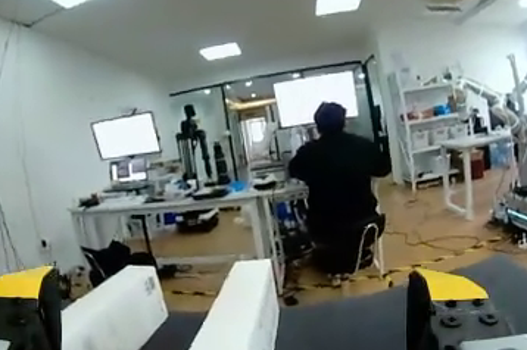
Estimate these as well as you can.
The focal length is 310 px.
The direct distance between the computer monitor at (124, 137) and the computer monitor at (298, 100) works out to 1.49 meters.
